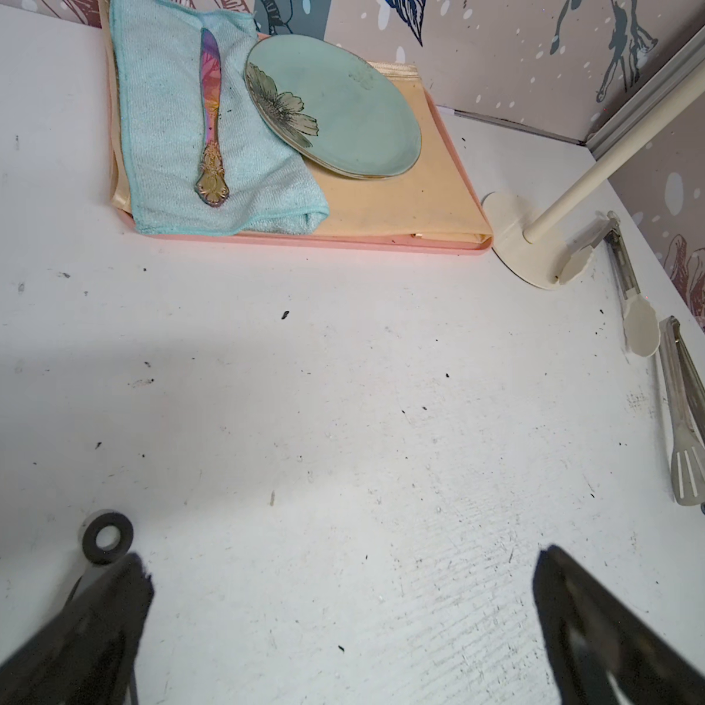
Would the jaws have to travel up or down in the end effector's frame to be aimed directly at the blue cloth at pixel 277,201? Up.
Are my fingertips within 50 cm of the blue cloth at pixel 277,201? Yes.
